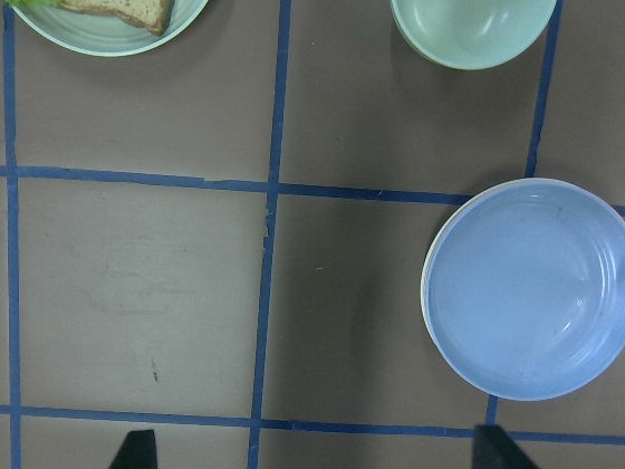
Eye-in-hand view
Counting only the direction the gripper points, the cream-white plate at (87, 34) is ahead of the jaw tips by 31.7 centimetres.
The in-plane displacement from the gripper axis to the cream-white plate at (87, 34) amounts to 17.4 centimetres to the left and 21.8 centimetres up.
